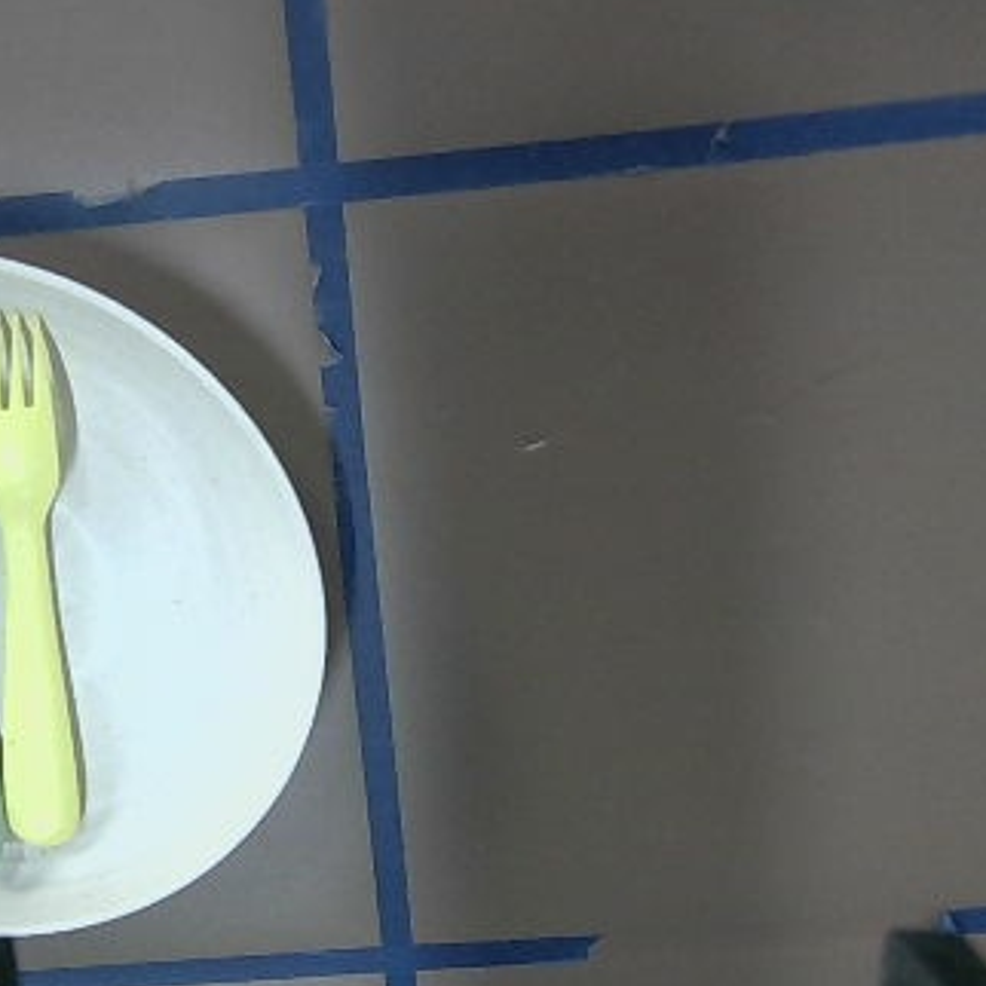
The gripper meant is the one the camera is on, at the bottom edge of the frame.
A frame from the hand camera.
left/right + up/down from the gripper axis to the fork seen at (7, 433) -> left: 0.104 metres, then up: 0.042 metres
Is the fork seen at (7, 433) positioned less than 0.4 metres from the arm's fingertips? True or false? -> true
